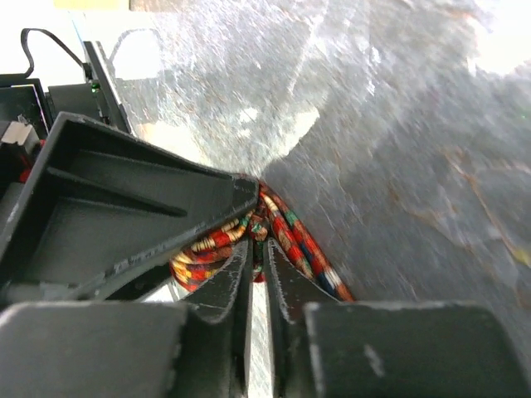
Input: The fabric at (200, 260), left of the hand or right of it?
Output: left
